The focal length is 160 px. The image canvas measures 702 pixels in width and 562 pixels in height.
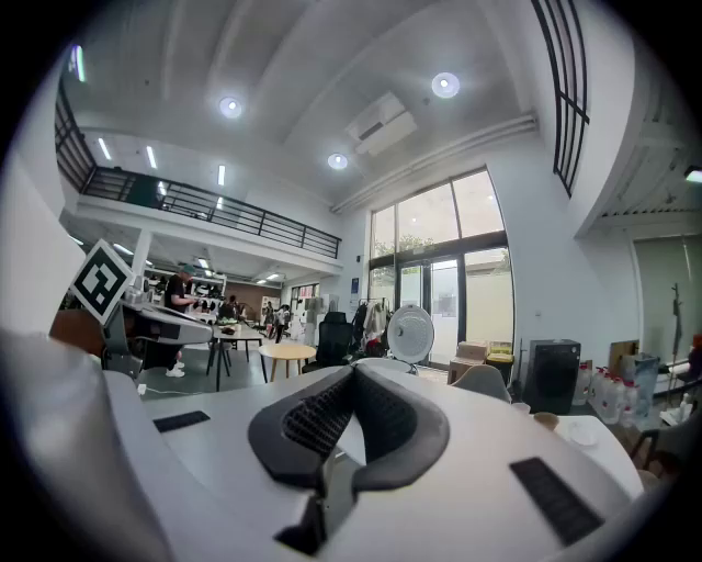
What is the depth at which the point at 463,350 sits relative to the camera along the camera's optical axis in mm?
2761

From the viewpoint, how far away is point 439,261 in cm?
400.8

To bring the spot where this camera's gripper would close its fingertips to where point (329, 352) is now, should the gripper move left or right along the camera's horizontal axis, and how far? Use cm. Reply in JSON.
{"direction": "left", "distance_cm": 35.8}

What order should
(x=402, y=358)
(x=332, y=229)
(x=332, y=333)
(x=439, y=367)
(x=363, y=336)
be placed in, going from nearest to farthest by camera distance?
(x=402, y=358), (x=332, y=333), (x=439, y=367), (x=363, y=336), (x=332, y=229)

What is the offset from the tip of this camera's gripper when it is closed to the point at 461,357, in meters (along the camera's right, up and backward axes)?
(2.073, -1.315, -2.627)

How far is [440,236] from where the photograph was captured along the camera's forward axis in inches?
159.39

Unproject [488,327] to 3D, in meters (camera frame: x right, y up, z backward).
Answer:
(2.849, -0.878, -2.899)

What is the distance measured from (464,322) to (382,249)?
3441 millimetres

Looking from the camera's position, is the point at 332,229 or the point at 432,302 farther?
the point at 332,229

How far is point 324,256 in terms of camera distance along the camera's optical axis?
6.00 metres

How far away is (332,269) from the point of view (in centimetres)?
632.8

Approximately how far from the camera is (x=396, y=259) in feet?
16.30

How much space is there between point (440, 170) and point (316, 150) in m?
4.03

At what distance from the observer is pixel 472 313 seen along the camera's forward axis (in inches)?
126.83

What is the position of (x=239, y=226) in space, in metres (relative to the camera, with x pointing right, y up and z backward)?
(-3.688, 1.924, -4.623)

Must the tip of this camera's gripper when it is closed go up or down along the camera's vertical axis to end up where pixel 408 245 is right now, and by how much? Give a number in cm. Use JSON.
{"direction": "up", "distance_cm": 127.4}

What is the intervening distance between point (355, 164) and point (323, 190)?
2.07m

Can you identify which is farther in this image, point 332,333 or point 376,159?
point 376,159

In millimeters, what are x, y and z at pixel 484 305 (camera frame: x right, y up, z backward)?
(2817, -424, -3045)

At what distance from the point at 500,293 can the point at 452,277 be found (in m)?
1.17

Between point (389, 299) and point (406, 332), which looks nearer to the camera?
point (406, 332)

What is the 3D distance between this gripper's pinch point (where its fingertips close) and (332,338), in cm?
251.6

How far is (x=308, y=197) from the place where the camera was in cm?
627.6

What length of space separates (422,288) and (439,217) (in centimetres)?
202.7

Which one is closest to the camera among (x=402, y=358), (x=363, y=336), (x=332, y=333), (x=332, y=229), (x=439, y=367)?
(x=402, y=358)

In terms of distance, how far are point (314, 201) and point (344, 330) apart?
597.5 cm

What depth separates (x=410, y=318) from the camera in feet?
2.74
